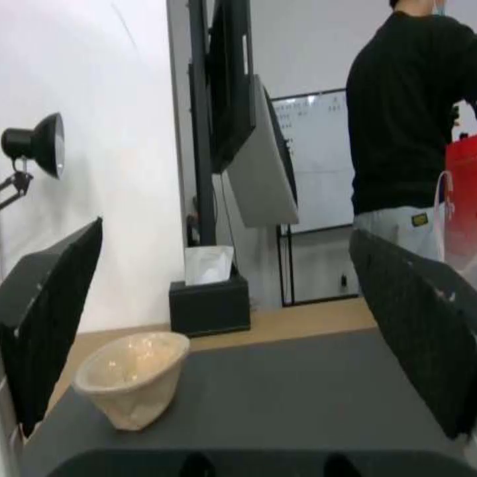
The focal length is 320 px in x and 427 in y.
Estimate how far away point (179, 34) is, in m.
3.151
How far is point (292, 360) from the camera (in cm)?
61.3
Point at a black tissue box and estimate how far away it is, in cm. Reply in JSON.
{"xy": [204, 310], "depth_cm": 79.9}
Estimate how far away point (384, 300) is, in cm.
11.0
